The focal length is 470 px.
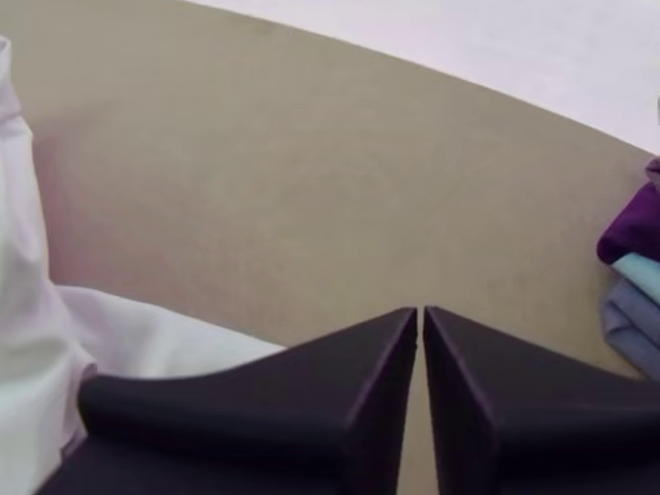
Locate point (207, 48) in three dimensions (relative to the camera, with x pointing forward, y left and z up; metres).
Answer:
(0.307, 0.094, 0.140)

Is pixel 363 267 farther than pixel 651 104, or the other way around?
pixel 651 104

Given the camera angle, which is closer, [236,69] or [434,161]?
[434,161]

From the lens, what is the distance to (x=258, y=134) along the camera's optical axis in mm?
257

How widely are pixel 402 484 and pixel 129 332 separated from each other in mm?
116

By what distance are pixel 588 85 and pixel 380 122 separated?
178 mm

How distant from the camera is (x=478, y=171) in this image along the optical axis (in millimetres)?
248

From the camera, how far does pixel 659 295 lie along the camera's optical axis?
0.175m

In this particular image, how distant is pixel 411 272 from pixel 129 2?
0.350m

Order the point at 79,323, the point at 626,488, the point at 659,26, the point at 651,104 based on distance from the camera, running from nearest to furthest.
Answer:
the point at 626,488 < the point at 79,323 < the point at 659,26 < the point at 651,104

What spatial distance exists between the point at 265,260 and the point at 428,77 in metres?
0.178

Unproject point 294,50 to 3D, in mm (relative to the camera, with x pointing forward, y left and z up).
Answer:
(309, 29, 137)

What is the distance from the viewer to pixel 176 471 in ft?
0.137

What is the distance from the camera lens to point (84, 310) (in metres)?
0.173

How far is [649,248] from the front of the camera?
7.13 inches

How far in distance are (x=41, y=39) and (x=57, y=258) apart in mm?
243

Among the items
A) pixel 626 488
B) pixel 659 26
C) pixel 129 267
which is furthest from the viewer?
pixel 659 26

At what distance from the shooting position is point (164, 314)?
0.175m

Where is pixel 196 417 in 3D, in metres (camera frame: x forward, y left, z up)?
(0.042, 0.013, -0.016)

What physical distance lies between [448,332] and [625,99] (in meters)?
0.324

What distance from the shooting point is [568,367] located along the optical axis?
0.058 metres

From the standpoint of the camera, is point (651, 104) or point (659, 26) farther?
point (651, 104)

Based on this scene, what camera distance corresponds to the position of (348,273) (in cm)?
20.8
